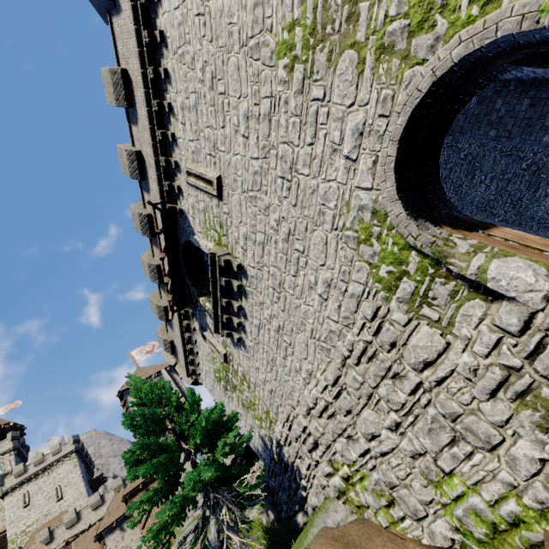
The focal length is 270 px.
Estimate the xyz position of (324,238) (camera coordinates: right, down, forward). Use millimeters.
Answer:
(1231, -873, 6734)

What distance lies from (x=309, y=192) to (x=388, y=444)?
6239 mm

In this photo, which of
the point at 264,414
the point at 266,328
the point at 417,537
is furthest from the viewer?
the point at 264,414

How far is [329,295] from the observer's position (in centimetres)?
720

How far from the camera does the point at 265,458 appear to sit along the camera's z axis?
46.6 feet

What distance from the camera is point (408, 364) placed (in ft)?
18.6

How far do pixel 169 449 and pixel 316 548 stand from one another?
644 centimetres

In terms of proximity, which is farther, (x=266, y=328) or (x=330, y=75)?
(x=266, y=328)

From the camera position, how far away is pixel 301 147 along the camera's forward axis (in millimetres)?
6395

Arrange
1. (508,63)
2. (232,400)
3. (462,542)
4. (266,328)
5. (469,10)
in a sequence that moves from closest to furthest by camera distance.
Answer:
(469,10) → (508,63) → (462,542) → (266,328) → (232,400)

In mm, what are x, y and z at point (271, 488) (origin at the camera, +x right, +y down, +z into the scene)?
(-141, 10038, 12875)

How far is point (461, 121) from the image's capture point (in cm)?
1015

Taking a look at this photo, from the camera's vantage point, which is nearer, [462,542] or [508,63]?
[508,63]

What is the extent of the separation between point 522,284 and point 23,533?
6585 centimetres

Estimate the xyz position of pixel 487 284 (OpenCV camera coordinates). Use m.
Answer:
(3.32, 0.15, 4.28)

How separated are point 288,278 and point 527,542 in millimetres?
6705

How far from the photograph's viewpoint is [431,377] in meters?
5.34

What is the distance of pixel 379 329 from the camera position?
617 cm

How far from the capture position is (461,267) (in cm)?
447

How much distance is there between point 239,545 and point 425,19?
508 inches

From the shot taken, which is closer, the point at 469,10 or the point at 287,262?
the point at 469,10

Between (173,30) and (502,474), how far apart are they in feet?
44.5

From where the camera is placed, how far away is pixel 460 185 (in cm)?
1938
